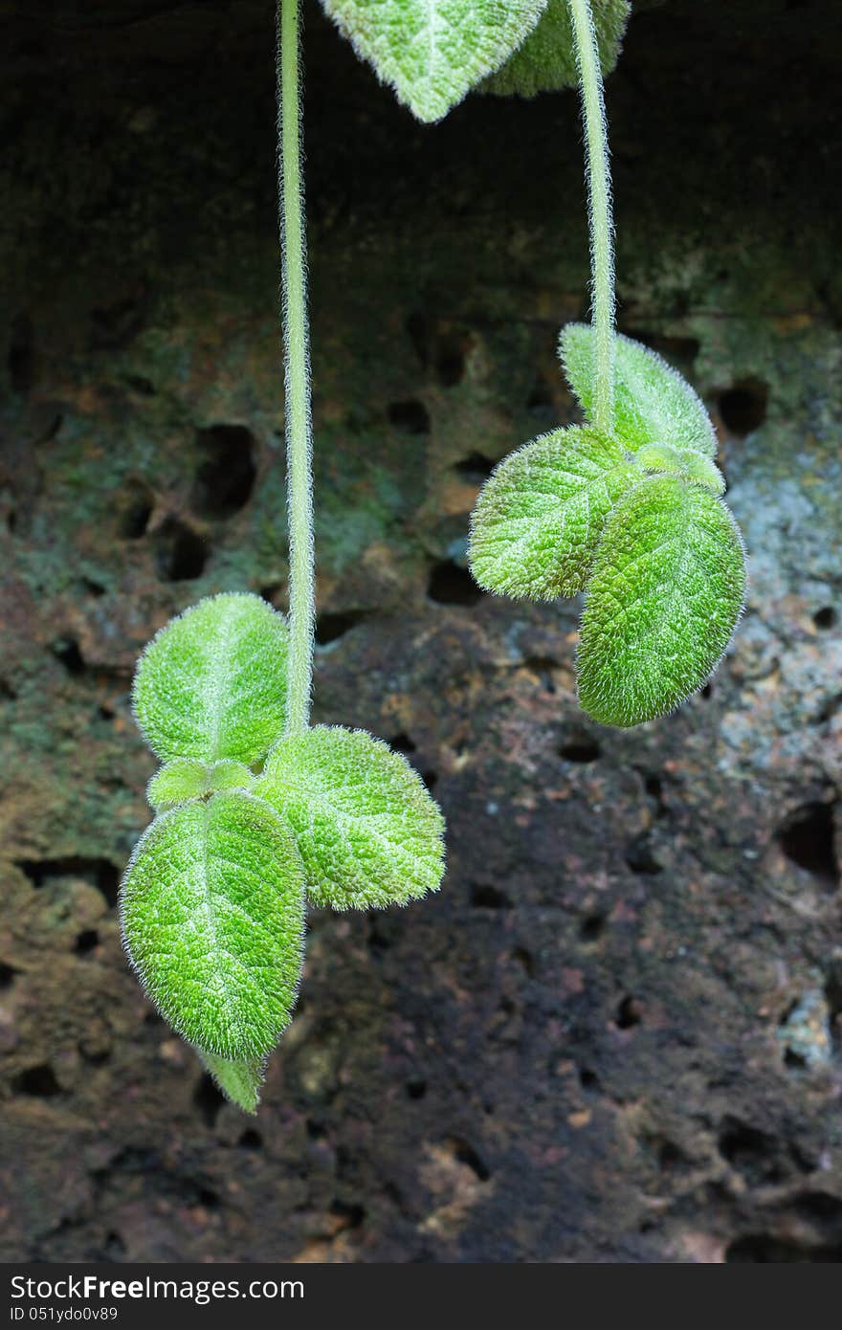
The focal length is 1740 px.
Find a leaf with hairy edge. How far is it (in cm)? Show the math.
Position in the image: (218, 921)
Opposite edges: (205, 802), (232, 1060)
Size in the image = sqrt((232 - 205)^2 + (1060 - 802)^2) = 259 px
Real size ≈ 4.1 cm
Distance = focal length * real size / size in the image = 1740 * 4.1 / 259 = 27.5 cm
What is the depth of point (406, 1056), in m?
0.402
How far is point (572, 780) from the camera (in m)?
0.395
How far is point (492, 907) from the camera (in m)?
0.398
